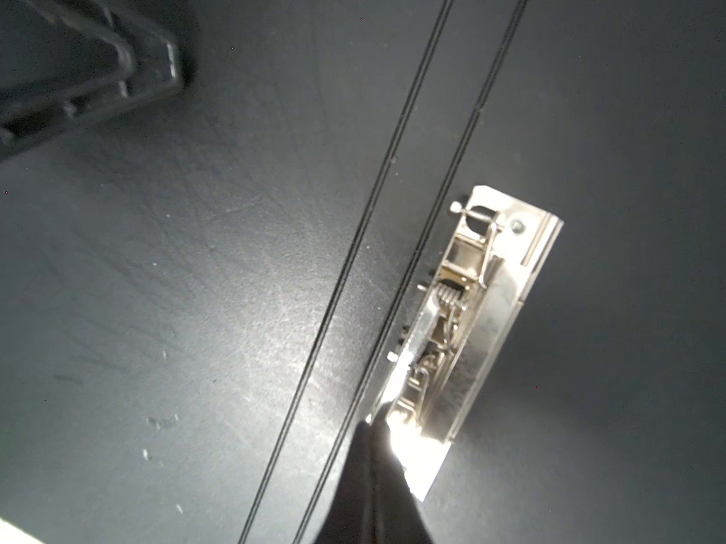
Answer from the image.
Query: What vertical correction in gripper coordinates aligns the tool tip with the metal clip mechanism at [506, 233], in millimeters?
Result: up by 53 mm
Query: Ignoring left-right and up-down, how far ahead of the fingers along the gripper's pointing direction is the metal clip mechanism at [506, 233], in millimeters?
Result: about 28 mm
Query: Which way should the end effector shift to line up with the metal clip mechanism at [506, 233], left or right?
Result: right
